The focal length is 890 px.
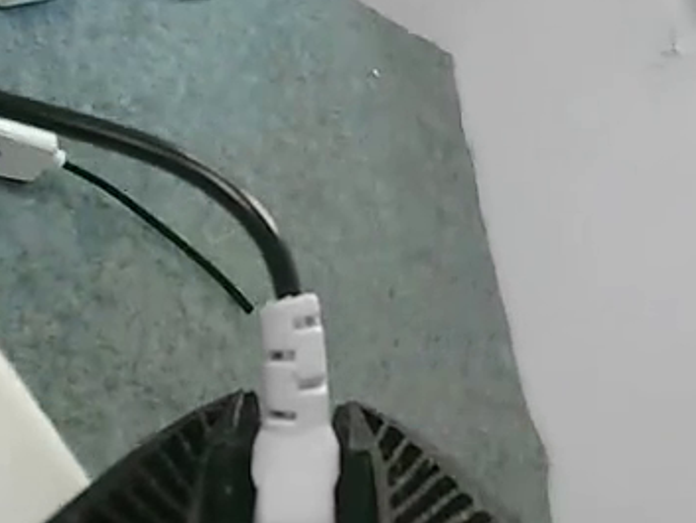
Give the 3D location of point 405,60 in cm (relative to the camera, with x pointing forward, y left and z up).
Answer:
(71.4, -4.6, 16.2)

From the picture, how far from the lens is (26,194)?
42.1cm

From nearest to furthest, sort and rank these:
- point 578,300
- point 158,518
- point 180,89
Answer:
point 158,518, point 180,89, point 578,300

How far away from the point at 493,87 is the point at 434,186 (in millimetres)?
118

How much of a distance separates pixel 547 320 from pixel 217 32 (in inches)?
11.73

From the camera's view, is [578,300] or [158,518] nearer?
[158,518]

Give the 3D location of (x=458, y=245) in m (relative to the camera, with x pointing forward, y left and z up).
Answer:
(0.641, -0.080, 0.011)

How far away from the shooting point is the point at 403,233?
1.977ft

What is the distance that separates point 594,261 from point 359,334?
186 millimetres

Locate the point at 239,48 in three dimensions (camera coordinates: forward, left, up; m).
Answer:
(0.579, 0.070, 0.138)

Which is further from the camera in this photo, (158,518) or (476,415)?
(476,415)

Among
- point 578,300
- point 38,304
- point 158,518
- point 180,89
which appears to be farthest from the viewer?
point 578,300

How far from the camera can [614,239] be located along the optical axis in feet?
1.967

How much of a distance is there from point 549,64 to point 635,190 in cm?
13.8

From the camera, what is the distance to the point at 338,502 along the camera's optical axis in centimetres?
11.0

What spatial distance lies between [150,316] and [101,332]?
0.029 metres

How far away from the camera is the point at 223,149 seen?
1.721 ft

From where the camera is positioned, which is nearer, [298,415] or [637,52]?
[298,415]

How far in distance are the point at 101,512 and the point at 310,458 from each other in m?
0.024

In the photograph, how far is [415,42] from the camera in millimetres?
735

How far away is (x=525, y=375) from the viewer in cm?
62.5

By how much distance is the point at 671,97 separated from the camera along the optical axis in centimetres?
59.2

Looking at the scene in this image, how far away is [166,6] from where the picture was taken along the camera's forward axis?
0.549m
